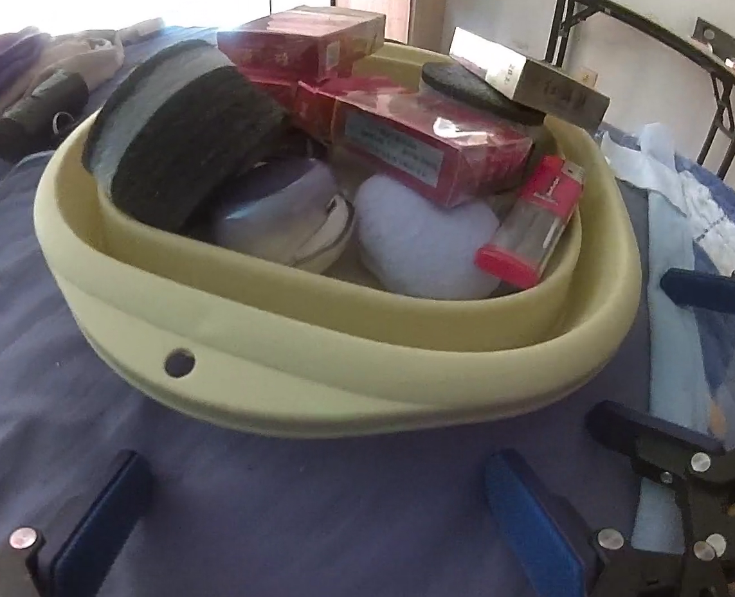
What's the depth of the surface at x=110, y=266 in this frame?
A) 18.2 centimeters
B) 8.8 centimeters
Answer:
B) 8.8 centimeters
Compared with the surface at x=446, y=268, is the surface at x=181, y=179 closer to the camera?
A) No
B) Yes
Answer:
B) Yes
Tell me how far into the scene the surface at x=617, y=356 sits, measured from the camera.
A) 31.8 centimeters
B) 14.8 centimeters
Answer:
B) 14.8 centimeters
Along the viewing direction, how far away is the surface at x=644, y=311?
A) 16.7 centimeters
B) 29.3 centimeters
Answer:
A) 16.7 centimeters
How far is the surface at x=475, y=269 from me, looking through this camera?
A) 13.3 centimeters
B) 7.0 centimeters
Answer:
A) 13.3 centimeters
